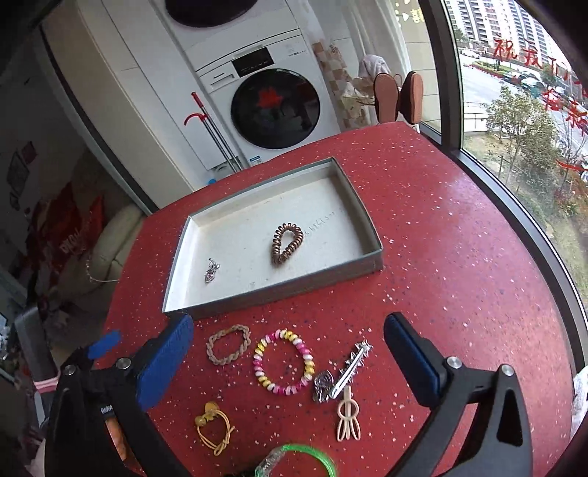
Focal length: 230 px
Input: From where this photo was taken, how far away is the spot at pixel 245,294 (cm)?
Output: 23.8
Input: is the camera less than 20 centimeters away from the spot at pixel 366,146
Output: No.
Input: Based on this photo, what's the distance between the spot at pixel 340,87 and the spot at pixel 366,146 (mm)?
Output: 964
